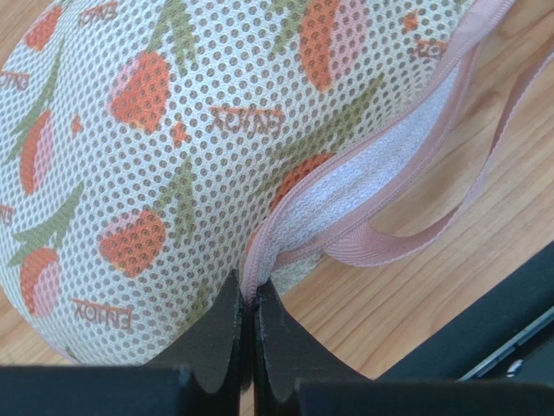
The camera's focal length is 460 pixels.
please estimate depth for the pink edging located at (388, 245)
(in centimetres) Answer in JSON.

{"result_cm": 18.1}

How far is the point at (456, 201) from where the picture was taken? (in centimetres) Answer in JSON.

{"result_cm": 19.0}

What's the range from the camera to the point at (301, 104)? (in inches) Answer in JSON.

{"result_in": 5.5}

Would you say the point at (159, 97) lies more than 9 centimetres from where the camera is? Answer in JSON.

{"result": true}

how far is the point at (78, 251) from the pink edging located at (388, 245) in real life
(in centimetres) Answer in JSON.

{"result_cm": 11.3}

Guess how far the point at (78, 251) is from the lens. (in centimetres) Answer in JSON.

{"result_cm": 14.3}

